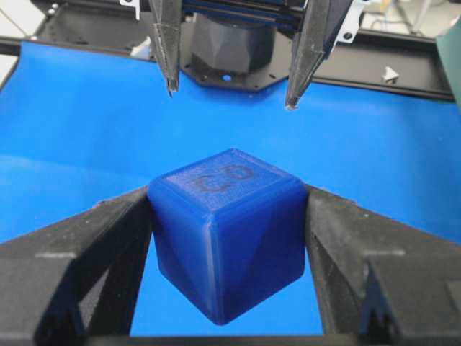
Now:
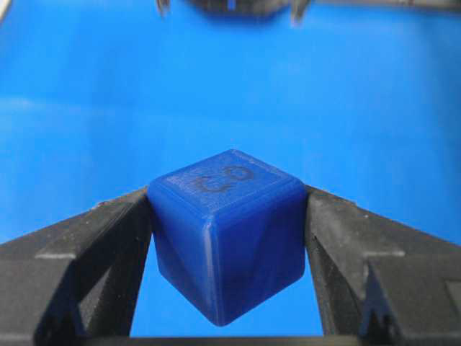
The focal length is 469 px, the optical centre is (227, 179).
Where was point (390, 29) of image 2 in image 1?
[376, 113]
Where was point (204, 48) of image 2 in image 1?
[201, 121]
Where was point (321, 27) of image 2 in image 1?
[312, 108]
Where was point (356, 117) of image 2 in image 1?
[343, 194]
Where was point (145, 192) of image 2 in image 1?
on the gripper
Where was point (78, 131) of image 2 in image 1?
[75, 194]
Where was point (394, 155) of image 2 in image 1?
hidden
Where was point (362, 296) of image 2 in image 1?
on the gripper
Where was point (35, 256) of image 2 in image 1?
on the gripper
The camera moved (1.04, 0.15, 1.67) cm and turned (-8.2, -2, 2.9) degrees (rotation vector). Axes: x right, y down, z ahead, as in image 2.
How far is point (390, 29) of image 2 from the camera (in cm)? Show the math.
Same point in image 1: (376, 113)
Lens distortion: small
With the camera's turn undone = (376, 113) rotated by (8.2, 2, -2.9) degrees = (394, 33)
Disparity in x = 394 - 390 = 4 px, too small to triangulate
Depth by eye ≈ 65.0 cm
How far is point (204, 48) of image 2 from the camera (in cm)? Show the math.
Same point in image 1: (201, 121)
Lens distortion: small
With the camera's turn undone = (201, 121) rotated by (8.2, 2, -2.9) degrees = (212, 52)
Disparity in x = 212 - 204 = 8 px, too small to triangulate
Depth by eye ≈ 61.3 cm
